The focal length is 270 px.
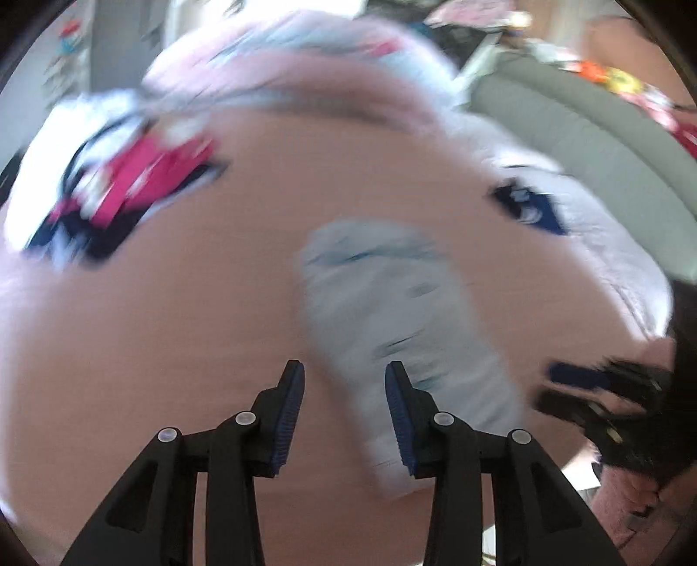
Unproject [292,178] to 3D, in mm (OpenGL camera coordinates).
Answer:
(-69, 155, -324)

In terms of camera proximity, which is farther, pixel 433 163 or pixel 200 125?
pixel 433 163

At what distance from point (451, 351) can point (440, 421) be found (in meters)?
0.120

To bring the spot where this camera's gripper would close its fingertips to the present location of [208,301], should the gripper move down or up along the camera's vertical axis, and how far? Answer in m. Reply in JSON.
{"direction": "up", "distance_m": 0.031}

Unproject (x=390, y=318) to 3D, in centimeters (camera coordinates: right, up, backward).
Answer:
(3.3, -1.5, -19.0)

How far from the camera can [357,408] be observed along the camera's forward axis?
0.155 m

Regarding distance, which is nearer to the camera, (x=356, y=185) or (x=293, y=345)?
(x=293, y=345)

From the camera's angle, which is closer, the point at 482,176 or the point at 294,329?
the point at 294,329

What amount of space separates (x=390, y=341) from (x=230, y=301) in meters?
0.120

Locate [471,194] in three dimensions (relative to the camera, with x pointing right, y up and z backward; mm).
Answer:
(222, 180, -411)

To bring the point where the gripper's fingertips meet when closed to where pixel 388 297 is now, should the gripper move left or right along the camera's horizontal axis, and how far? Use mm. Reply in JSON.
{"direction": "right", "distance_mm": 34}

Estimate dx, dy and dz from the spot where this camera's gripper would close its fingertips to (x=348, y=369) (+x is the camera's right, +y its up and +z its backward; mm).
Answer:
(3, -12, -38)

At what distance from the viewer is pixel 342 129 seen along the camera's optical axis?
512mm

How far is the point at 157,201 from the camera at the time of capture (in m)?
0.235

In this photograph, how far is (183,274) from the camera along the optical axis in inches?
7.63

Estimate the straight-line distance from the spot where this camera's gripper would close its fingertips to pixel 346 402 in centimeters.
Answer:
4.0

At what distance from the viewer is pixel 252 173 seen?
0.319 meters

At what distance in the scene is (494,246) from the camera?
12.37 inches

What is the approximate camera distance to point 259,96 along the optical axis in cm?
55.2

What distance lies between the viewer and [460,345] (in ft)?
0.617

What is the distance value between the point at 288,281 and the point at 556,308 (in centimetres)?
31.8

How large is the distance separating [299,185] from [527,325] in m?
0.311

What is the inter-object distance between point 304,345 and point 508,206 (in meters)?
0.446

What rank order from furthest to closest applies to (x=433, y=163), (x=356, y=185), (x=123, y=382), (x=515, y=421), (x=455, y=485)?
(x=433, y=163), (x=356, y=185), (x=515, y=421), (x=123, y=382), (x=455, y=485)

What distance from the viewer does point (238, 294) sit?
19.3 centimetres

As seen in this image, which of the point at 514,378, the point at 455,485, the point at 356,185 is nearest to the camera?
the point at 455,485

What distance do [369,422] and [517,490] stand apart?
113mm
